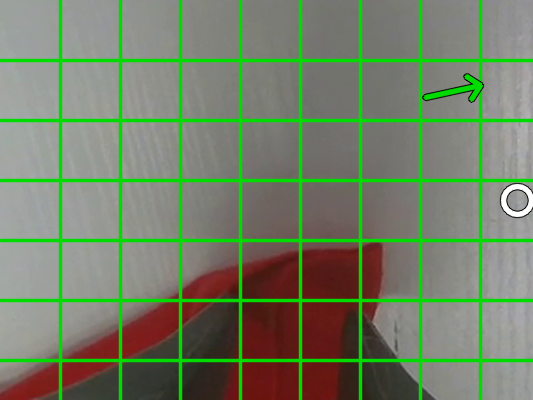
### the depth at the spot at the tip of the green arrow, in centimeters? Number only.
12.5

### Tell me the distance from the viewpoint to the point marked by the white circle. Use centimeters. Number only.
13.2

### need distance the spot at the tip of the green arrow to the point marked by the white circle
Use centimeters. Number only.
2.7

